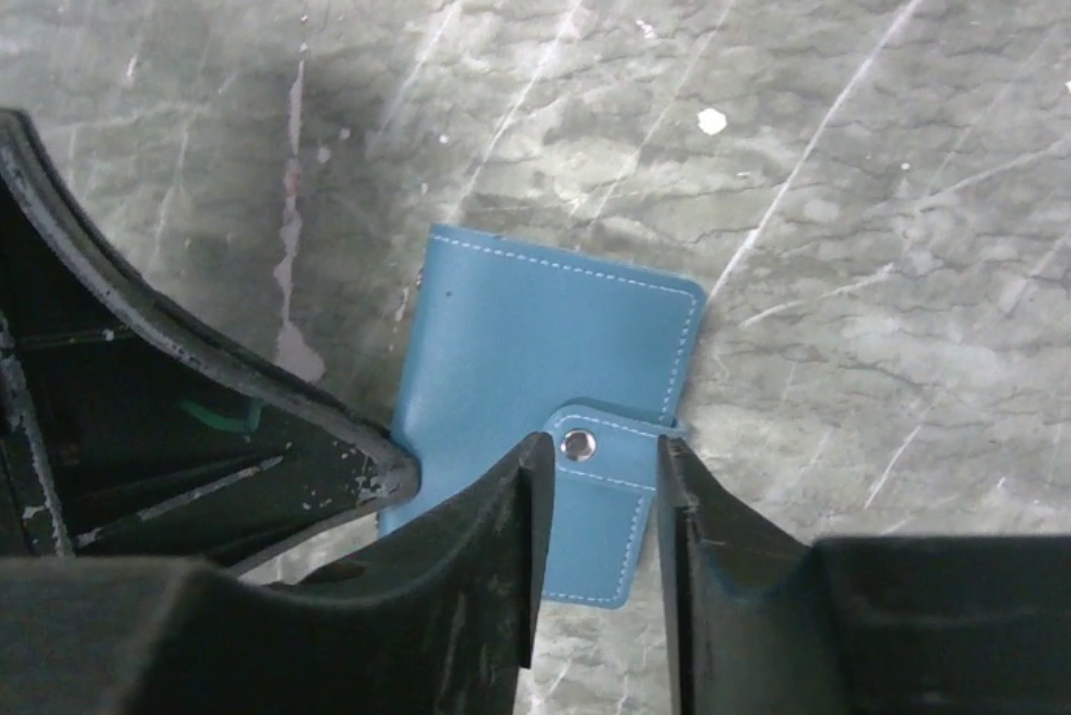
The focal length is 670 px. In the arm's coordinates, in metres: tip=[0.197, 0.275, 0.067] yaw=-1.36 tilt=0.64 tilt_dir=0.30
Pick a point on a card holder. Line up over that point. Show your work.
Card holder: pixel (552, 340)
Going straight down, the gripper lands at: (620, 400)
Error right in the picture ≈ -0.019 m
Error up in the picture ≈ 0.017 m
Picture right, in the arm's axes = (cos(yaw), sin(yaw)) = (cos(-1.36), sin(-1.36)) = (0.209, -0.978)
Picture up, in the arm's axes = (-sin(yaw), cos(yaw)) = (0.978, 0.209)
Move = error right × picture right + error up × picture up = -0.019 × (0.209, -0.978) + 0.017 × (0.978, 0.209) = (0.013, 0.022) m
New position = tip + move = (0.197, 0.275) + (0.013, 0.022) = (0.210, 0.297) m
Distance to move = √(0.013² + 0.022²) = 0.026 m
Already lined up (within 0.02 m)? 0.026 ≥ 0.02, so no
